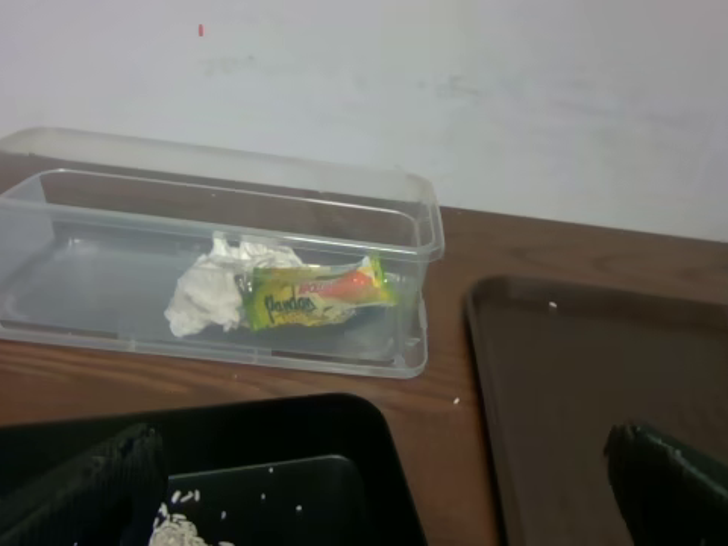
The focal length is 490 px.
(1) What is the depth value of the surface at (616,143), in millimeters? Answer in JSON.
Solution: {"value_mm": 562}
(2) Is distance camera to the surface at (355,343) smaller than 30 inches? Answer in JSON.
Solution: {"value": true}
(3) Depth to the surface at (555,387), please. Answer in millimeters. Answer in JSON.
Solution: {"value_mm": 354}
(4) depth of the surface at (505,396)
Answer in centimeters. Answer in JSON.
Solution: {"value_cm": 34.2}
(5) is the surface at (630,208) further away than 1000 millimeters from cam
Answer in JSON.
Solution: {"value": false}
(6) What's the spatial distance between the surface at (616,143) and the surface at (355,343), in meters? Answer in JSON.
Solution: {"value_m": 0.419}
